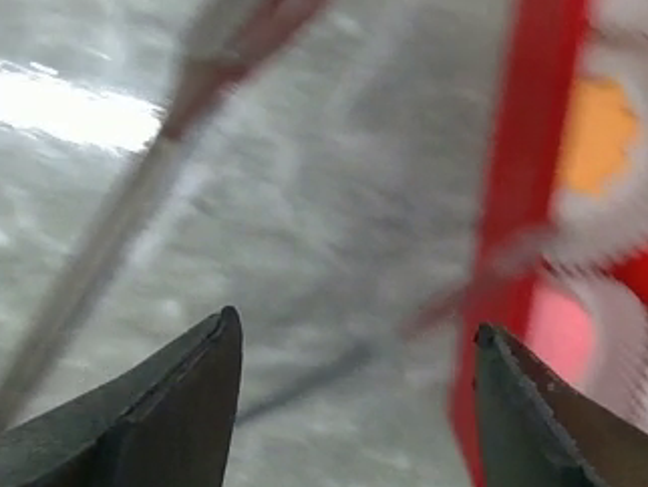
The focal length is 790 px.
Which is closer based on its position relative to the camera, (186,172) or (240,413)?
(186,172)

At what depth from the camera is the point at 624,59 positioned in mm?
243

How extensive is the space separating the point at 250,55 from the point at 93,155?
0.062 m

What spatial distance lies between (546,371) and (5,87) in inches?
8.25

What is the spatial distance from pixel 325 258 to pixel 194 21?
0.304ft

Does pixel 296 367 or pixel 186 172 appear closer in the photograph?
pixel 186 172

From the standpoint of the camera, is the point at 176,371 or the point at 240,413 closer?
the point at 176,371

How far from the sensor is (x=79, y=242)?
0.280 metres

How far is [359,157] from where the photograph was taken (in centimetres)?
27.3

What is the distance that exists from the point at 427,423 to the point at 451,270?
6.8 centimetres

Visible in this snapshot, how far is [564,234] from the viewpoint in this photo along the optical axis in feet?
0.871

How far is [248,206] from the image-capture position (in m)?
0.278

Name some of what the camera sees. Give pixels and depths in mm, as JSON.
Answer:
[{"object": "box", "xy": [542, 155], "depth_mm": 220}]

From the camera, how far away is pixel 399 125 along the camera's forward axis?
270 mm

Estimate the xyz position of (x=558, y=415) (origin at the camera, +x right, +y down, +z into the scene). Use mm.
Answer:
(29, 21, 95)

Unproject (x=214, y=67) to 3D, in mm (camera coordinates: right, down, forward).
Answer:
(-35, -57, 260)

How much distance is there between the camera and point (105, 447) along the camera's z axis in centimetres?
8.7

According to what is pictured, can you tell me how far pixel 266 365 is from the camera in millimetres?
302
